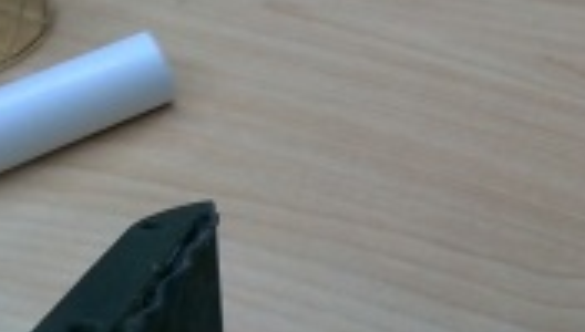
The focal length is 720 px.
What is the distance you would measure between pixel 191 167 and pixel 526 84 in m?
0.122

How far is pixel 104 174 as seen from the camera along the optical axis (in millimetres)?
246

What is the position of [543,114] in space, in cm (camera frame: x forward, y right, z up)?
(24.3, 8.7, 1.8)

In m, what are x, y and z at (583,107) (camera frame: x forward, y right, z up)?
(0.244, 0.102, 0.021)

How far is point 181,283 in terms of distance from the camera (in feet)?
0.279

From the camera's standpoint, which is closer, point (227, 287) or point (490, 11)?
point (227, 287)

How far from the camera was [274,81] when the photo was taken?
27.1 cm

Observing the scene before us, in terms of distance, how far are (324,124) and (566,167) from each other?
8.3 cm

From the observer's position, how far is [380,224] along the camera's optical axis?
218 millimetres

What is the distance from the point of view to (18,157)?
0.808ft

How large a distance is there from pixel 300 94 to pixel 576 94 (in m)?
0.099

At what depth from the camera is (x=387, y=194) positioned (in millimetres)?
226

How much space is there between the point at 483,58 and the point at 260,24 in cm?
9.0

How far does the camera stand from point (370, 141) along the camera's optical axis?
0.243m

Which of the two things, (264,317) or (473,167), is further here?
(473,167)

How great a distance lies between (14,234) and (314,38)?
12.9 centimetres

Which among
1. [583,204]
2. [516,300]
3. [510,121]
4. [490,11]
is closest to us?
[516,300]

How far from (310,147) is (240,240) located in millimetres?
44

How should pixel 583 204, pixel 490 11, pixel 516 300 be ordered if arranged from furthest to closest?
pixel 490 11
pixel 583 204
pixel 516 300

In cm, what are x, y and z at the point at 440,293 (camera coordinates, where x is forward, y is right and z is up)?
(19.7, 4.2, -3.6)

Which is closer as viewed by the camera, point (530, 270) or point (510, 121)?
point (530, 270)

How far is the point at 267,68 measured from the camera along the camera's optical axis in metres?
0.276

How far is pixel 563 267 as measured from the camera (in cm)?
19.9
